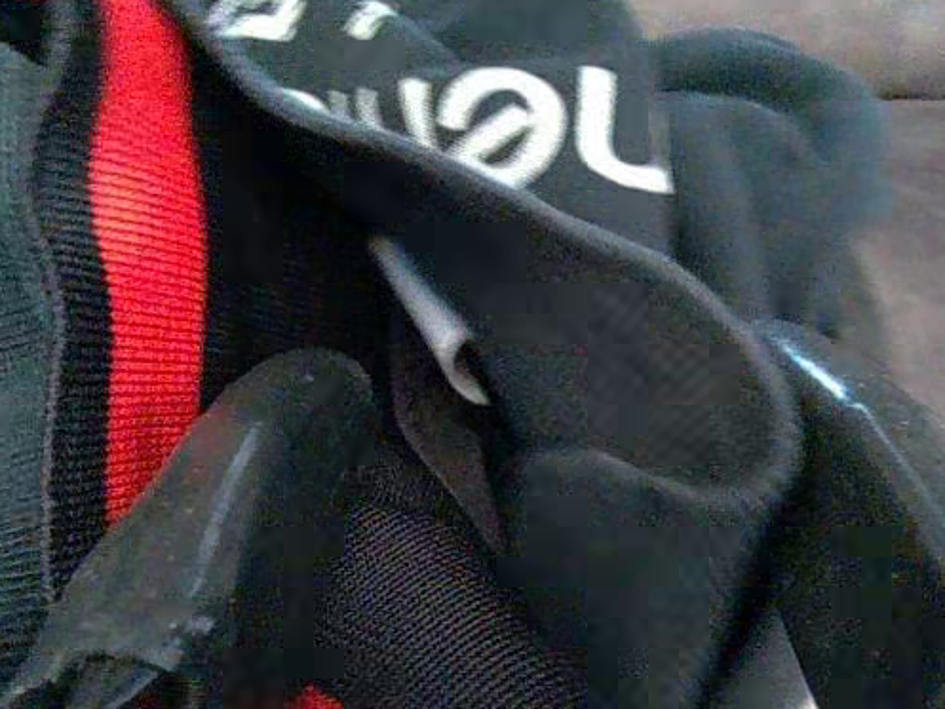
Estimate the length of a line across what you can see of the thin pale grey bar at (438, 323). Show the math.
Physical span: about 2.6 cm
Edge pixels: (388, 238), (487, 404)
Span in pixels = sqrt((487 - 388)^2 + (404 - 238)^2) = 193 px
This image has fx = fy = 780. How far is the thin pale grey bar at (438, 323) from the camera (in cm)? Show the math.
Depth = focal length * physical span / span in pixels = 780 * 2.6 / 193 = 10.5 cm
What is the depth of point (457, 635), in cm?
9.8
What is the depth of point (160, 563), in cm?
6.2
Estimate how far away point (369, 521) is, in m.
0.108
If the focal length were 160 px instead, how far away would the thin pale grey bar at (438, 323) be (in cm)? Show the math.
Depth = focal length * physical span / span in pixels = 160 * 2.6 / 193 = 2.2 cm
